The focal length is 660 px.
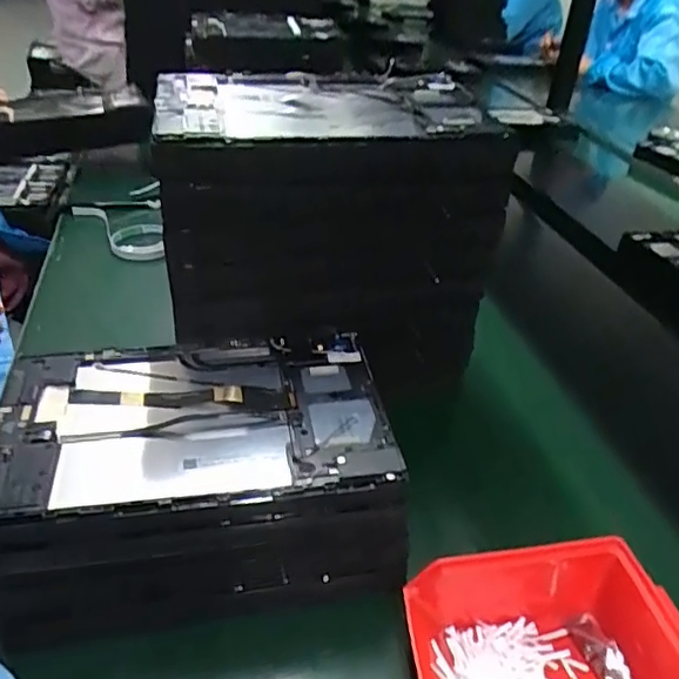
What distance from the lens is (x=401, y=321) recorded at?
490mm

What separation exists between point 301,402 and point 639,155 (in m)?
1.067

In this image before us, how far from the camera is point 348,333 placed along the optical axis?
0.487 meters

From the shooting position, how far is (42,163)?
6.279 ft

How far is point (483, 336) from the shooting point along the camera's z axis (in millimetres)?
534

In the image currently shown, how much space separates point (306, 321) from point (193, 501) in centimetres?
16.3

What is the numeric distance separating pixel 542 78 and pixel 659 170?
22.57 inches

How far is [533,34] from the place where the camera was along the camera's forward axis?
2450 mm

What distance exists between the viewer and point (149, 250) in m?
0.811

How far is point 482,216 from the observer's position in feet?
1.574

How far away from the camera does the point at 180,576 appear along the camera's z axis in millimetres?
380

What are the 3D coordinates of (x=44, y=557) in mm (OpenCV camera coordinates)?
(-160, 118, 357)

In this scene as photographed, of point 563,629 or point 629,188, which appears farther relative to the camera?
point 629,188

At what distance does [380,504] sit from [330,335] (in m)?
0.146

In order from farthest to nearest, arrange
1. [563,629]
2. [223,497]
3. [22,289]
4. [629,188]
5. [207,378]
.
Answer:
[629,188] > [22,289] > [207,378] > [563,629] > [223,497]

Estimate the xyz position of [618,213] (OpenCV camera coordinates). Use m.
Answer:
(0.718, -0.325, 1.698)

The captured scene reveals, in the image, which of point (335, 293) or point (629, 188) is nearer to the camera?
point (335, 293)

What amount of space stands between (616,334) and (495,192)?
249 mm

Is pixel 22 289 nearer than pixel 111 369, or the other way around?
pixel 111 369

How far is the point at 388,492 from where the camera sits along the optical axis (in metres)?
0.380

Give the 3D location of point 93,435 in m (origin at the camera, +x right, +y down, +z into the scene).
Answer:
(-0.150, 0.058, 0.402)

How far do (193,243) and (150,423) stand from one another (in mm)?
123

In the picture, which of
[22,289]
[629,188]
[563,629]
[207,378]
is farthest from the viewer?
[629,188]
